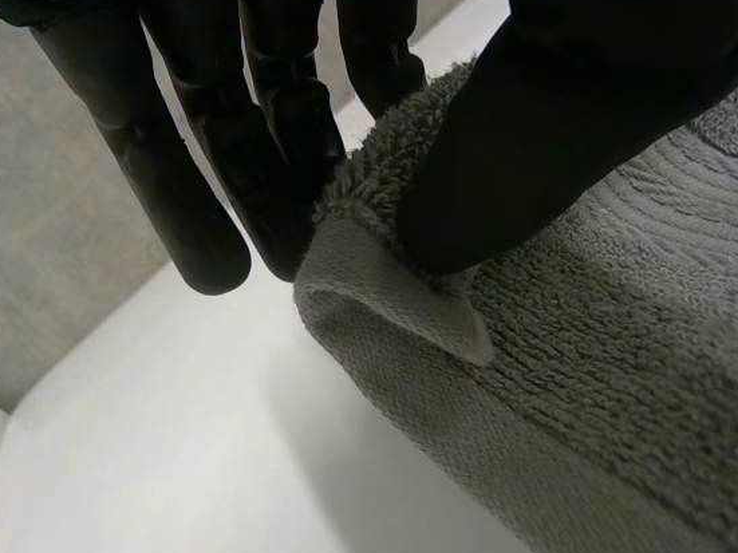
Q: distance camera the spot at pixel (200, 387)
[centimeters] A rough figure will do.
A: Around 30 cm.
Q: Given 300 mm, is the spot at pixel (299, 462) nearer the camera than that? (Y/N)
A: Y.
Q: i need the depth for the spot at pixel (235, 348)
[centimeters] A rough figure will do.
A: Around 32 cm.
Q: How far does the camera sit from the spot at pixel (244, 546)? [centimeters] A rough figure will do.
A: Around 19 cm.
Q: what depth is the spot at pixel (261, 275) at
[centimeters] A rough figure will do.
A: Around 38 cm.
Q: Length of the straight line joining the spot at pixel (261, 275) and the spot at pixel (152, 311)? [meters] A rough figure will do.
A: Around 0.17 m.
